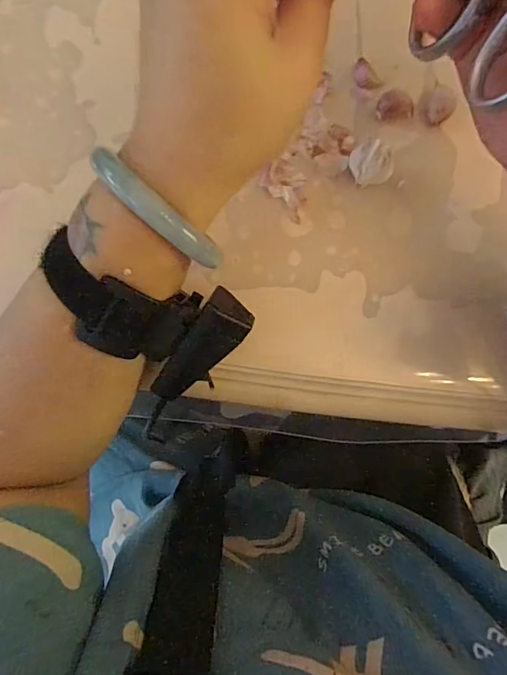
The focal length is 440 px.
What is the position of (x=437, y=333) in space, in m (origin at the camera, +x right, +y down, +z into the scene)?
(0.121, -0.002, 0.288)

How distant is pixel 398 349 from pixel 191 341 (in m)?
0.138

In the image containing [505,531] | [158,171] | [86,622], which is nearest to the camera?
[158,171]

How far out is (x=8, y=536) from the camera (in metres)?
0.226

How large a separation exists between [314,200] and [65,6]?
0.217m

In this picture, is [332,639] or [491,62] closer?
[491,62]

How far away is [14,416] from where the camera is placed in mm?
228

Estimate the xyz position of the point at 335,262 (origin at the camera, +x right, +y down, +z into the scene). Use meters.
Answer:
(0.055, -0.049, 0.295)

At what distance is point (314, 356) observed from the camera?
0.951 ft

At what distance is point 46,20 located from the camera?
0.318 metres

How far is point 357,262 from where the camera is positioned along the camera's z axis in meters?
0.295

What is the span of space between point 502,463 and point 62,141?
0.706 m

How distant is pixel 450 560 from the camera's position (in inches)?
11.58

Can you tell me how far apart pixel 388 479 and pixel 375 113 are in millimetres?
388

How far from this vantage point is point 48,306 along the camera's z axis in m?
0.213

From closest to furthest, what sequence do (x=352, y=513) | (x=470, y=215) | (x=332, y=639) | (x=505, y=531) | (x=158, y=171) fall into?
(x=158, y=171) → (x=332, y=639) → (x=470, y=215) → (x=352, y=513) → (x=505, y=531)

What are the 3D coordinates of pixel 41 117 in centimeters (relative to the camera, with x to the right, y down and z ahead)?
(-14.2, -14.7, 31.0)

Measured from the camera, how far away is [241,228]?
299 mm

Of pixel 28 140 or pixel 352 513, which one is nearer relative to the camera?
pixel 28 140

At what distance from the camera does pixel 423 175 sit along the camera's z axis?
30.2 centimetres

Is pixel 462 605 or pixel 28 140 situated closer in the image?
pixel 462 605

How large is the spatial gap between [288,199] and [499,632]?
0.942ft

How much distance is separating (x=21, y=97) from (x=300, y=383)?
0.881 ft
